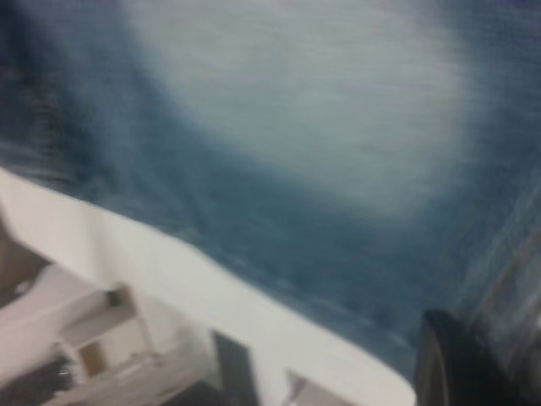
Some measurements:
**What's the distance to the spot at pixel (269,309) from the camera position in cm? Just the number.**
27.8

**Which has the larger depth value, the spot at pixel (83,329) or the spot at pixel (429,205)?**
spot at pixel (83,329)

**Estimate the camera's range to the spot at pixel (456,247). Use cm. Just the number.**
16.2

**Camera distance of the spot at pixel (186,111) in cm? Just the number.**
24.9

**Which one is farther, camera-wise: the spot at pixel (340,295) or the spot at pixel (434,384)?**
spot at pixel (340,295)

